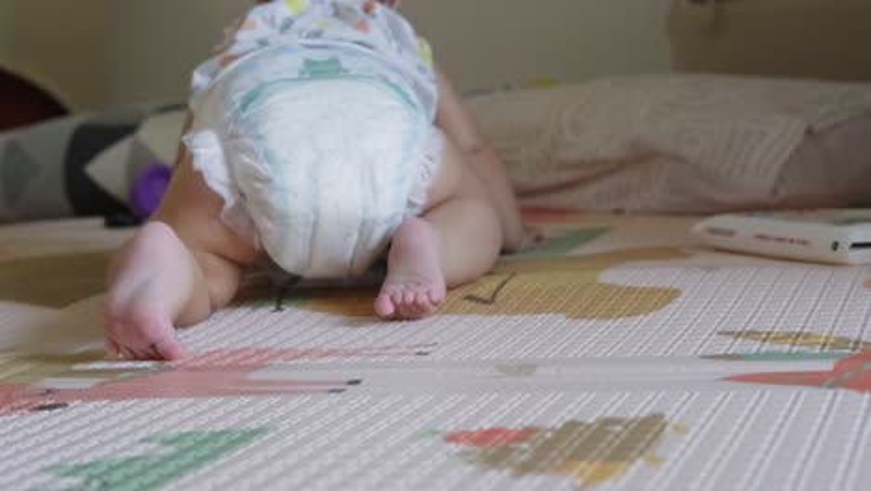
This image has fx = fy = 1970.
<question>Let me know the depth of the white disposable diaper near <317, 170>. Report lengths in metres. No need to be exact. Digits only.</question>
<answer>1.47</answer>
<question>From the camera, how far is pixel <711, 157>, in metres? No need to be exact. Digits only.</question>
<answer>1.91</answer>
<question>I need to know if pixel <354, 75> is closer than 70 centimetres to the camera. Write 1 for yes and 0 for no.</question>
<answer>0</answer>
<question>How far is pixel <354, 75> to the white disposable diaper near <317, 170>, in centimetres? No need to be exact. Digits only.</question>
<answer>12</answer>
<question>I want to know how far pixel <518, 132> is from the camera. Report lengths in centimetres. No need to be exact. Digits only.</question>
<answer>211</answer>
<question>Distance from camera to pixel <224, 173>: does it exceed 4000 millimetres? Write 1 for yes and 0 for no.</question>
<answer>0</answer>
